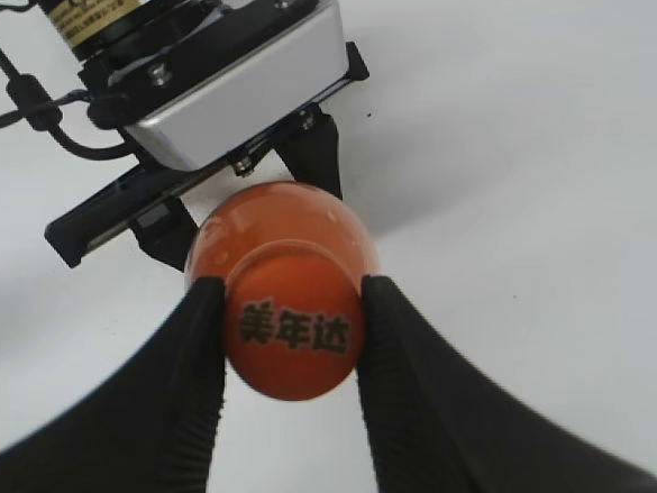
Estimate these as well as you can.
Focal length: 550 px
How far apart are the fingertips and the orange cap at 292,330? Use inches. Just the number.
0.7
